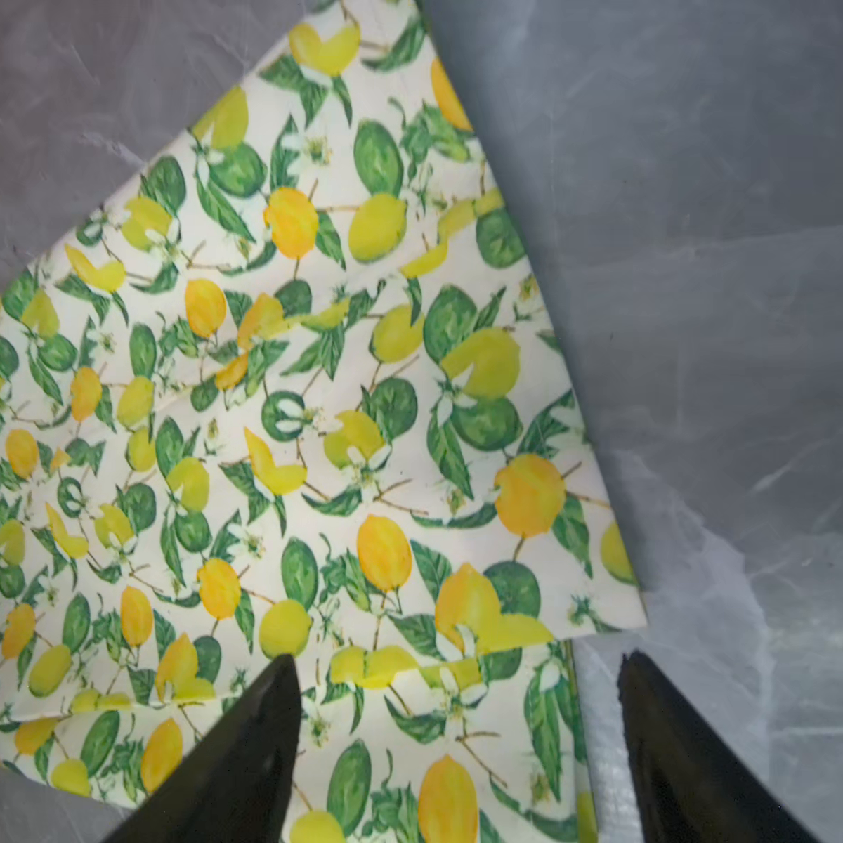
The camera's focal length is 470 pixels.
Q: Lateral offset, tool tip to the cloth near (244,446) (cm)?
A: 8.5 centimetres to the left
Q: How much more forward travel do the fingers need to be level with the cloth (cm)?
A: 9.5 centimetres
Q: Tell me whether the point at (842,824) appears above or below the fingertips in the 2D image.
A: below
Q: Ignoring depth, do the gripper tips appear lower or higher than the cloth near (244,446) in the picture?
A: lower
